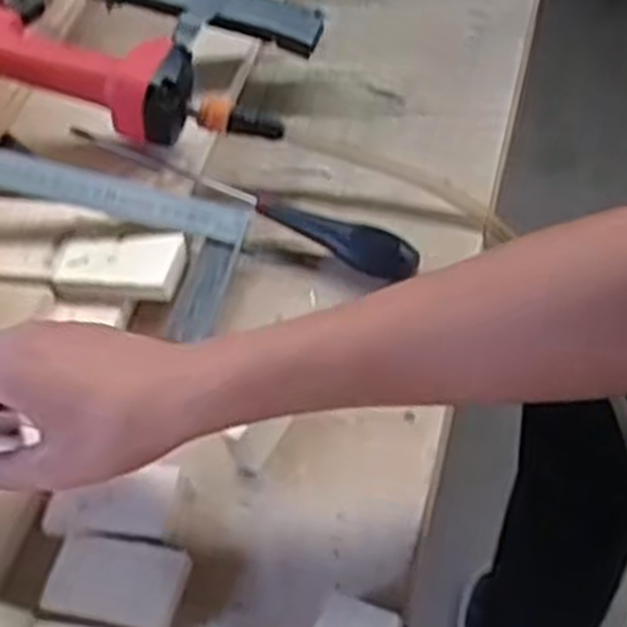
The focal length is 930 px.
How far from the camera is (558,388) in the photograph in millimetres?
438

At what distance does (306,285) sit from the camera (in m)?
0.668

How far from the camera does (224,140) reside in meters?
0.729

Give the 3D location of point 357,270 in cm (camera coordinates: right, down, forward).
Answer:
(3.1, -3.0, 63.8)

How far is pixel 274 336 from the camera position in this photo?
461 millimetres

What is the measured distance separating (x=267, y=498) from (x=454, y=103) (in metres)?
0.363

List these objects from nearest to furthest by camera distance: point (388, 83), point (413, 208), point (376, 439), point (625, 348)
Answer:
1. point (625, 348)
2. point (376, 439)
3. point (413, 208)
4. point (388, 83)

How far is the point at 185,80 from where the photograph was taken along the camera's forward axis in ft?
2.337

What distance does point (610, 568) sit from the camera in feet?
2.786

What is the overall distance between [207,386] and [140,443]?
0.045 meters

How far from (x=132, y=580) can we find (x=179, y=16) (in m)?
0.473

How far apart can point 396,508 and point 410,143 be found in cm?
30.2

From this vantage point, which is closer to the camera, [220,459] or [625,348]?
[625,348]

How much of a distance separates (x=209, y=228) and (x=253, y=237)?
0.121ft

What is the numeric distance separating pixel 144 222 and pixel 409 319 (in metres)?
0.302

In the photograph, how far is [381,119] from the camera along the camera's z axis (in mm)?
761

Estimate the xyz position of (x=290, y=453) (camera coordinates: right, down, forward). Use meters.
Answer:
(-0.012, 0.084, 0.576)

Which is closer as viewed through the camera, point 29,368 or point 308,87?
point 29,368

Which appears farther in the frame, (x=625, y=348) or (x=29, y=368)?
(x=29, y=368)

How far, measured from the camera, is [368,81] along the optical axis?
2.609 feet

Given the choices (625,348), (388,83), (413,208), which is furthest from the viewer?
(388,83)

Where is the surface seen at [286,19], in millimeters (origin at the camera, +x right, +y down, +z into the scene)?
(-21, -242, 761)

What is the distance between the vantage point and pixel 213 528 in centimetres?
55.9
